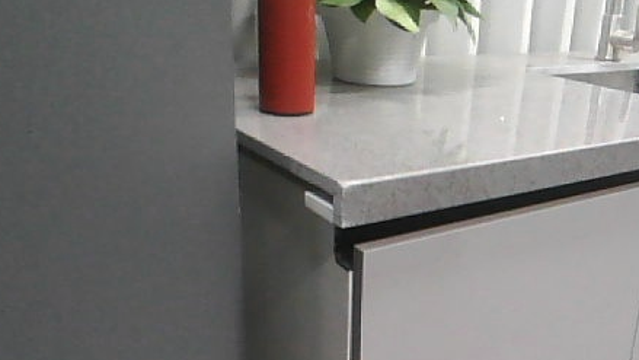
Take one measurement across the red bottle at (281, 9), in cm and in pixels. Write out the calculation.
True size: about 6.3 cm
Edge pixels: (258, 9), (315, 9)
Size in the image = 315 - 258 = 57 px
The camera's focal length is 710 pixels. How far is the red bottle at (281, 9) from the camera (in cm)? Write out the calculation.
Depth = focal length * true size / size in the image = 710 * 6.3 / 57 = 78.5 cm
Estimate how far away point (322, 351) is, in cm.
73.6
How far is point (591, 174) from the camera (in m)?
0.833
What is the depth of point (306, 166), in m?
0.669
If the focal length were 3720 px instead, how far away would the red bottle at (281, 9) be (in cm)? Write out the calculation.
Depth = focal length * true size / size in the image = 3720 * 6.3 / 57 = 411.2 cm
